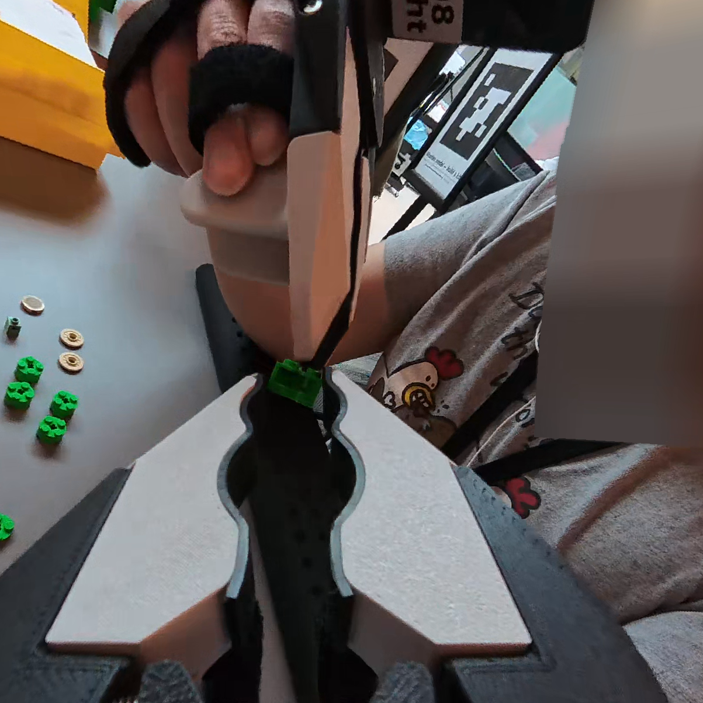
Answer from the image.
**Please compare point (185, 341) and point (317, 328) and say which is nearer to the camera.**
Point (317, 328)

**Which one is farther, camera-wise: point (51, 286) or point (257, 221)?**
Point (51, 286)

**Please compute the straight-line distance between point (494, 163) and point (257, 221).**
Around 181 centimeters

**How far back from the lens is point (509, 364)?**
Around 41 centimeters

